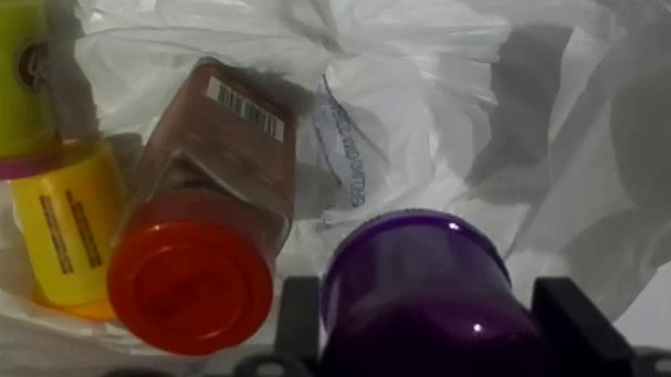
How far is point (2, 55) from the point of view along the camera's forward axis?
24.5 cm

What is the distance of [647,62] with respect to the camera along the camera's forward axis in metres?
0.276

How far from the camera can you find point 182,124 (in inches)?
9.37

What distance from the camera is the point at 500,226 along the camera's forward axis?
1.015ft

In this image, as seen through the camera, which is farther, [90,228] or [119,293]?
[90,228]

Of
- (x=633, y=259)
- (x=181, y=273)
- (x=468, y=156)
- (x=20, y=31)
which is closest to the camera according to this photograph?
(x=181, y=273)

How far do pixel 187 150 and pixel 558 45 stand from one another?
13.5 centimetres

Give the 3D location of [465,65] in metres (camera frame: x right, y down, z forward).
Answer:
(0.045, -0.043, 0.288)

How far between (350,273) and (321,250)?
0.142 metres

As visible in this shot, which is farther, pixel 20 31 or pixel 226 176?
pixel 20 31

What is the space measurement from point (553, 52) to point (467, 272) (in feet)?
0.468

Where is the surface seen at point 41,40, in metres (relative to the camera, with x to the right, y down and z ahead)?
(-0.095, -0.048, 0.258)

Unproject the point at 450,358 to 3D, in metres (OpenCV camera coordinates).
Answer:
(0.021, 0.031, 0.147)

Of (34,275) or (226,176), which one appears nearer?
(226,176)

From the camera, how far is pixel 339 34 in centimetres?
28.1

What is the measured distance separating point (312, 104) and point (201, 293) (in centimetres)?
10.4

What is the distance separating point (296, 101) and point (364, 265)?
0.129 meters

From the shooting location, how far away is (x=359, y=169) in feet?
0.994

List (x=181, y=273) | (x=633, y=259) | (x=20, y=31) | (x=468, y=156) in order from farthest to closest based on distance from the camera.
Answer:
1. (x=468, y=156)
2. (x=633, y=259)
3. (x=20, y=31)
4. (x=181, y=273)

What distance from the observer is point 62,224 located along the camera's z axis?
0.895ft

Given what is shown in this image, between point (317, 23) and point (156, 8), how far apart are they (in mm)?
55

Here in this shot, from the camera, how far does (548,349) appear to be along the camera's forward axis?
0.493ft

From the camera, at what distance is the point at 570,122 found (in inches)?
11.45
